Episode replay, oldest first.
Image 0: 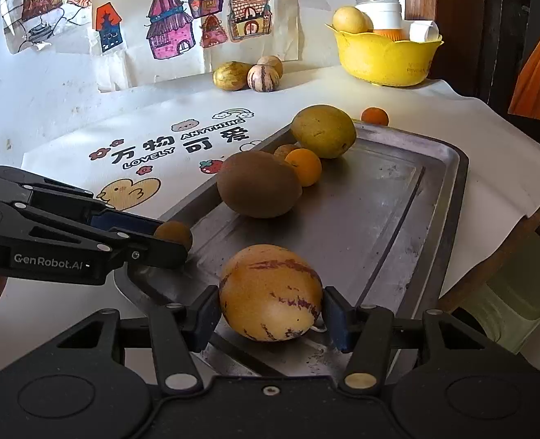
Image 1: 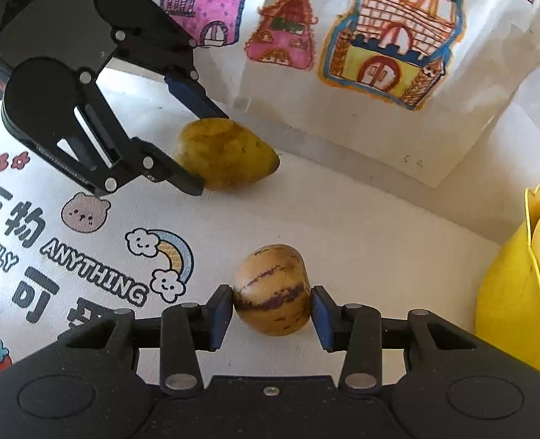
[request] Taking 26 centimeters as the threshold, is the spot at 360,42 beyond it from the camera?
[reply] No.
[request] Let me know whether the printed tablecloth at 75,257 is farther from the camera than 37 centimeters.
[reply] No.
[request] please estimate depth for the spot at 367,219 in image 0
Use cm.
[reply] Roughly 23.4 centimeters.
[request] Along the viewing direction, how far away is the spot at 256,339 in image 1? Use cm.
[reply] Roughly 17.4 centimeters.
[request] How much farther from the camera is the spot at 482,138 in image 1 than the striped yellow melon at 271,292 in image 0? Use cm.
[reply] 7.7 centimeters.
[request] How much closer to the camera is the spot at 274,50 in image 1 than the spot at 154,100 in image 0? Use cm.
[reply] 27.9 centimeters.
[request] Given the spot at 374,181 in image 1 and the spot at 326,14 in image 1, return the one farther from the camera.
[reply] The spot at 374,181 in image 1.
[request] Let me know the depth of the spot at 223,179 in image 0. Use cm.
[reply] Roughly 23.2 centimeters.
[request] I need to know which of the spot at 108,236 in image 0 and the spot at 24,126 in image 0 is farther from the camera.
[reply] The spot at 24,126 in image 0.
